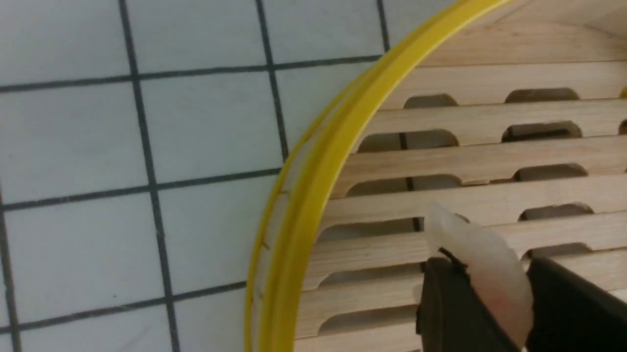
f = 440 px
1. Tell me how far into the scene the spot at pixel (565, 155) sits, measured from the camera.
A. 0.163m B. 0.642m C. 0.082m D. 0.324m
A
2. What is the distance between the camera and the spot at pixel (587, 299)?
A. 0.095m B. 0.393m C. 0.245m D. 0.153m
A
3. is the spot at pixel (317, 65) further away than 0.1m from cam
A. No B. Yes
B
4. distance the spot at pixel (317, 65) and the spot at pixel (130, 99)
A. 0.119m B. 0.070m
B
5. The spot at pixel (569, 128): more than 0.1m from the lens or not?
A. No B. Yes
B
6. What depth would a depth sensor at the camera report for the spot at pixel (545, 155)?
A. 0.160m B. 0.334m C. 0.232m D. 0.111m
A
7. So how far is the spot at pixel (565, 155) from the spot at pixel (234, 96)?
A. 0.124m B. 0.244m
A
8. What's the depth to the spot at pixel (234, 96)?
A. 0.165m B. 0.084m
A
